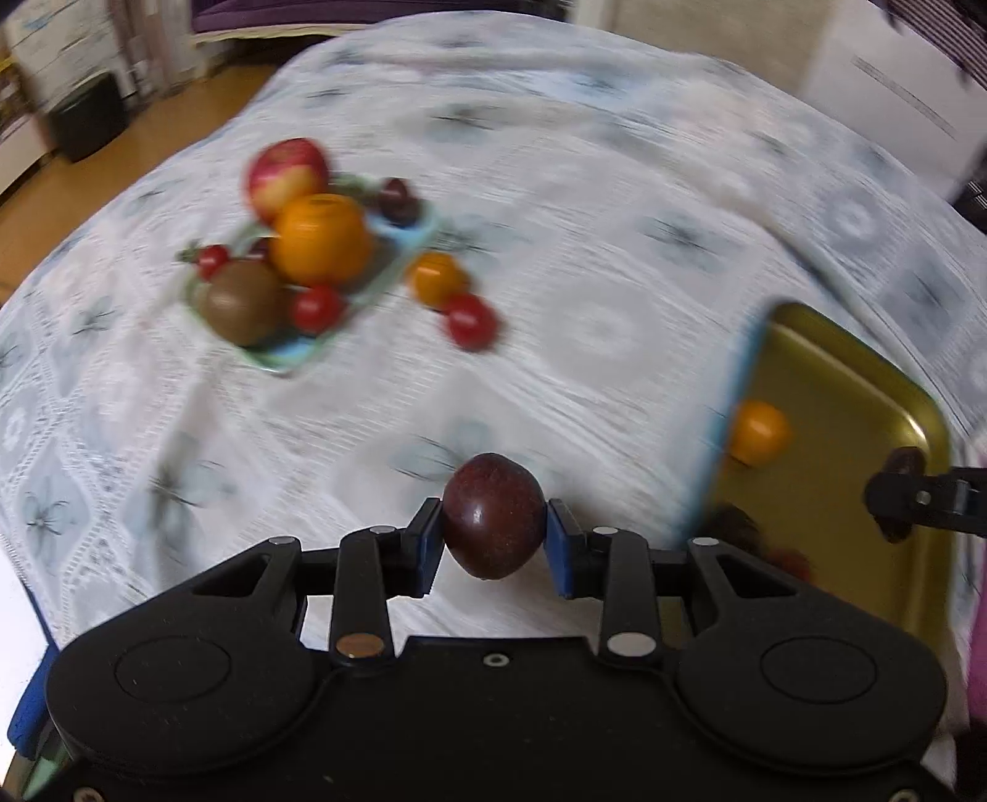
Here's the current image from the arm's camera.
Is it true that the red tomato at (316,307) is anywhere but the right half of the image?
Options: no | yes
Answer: yes
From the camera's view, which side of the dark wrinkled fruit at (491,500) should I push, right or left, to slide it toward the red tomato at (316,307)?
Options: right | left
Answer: right
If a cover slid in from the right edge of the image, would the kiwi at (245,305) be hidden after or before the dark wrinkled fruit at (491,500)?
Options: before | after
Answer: after
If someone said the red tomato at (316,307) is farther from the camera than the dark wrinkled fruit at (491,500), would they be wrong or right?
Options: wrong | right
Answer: right
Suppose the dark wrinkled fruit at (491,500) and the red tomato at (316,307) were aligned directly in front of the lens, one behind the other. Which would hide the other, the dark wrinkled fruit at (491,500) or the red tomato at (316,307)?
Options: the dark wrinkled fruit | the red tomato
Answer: the dark wrinkled fruit
